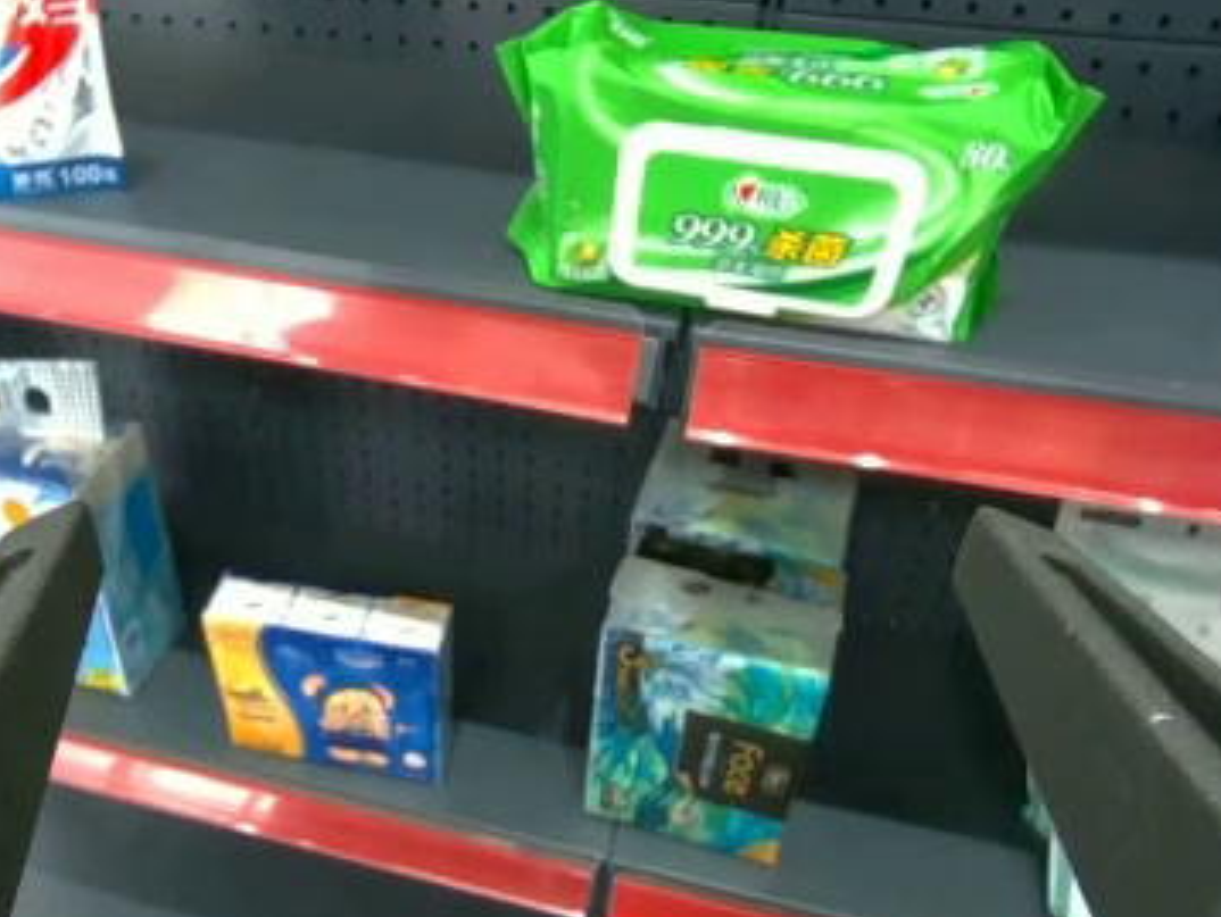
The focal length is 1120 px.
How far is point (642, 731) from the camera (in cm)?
68.8
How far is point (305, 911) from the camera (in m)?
1.07
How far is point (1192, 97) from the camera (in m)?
0.60
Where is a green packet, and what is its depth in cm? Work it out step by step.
Position in the image: (789, 175)
Endpoints: (534, 148), (1023, 194)
Size in the image = sqrt((1023 - 534)**2 + (194 - 148)**2) = 491 px
Physical size ~ 18.8 cm
Depth = focal length * physical size / size in the image = 1120 * 18.8 / 491 = 42.9 cm
